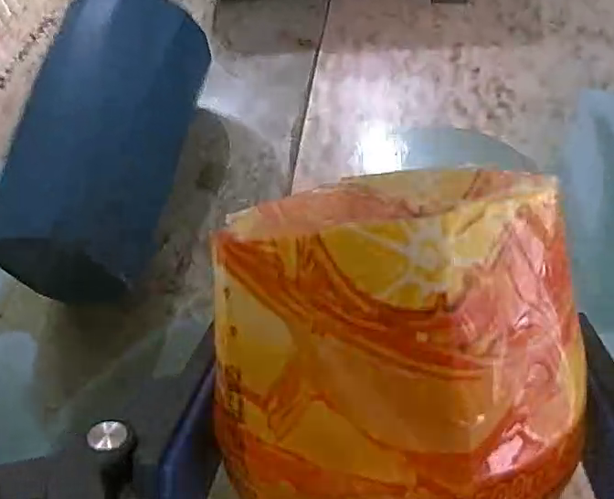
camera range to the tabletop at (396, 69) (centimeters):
24.5
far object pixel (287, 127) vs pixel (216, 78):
pixel (216, 78)
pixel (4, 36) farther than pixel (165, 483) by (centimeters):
34.4
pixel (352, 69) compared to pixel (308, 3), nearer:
pixel (352, 69)
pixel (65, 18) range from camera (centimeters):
21.6
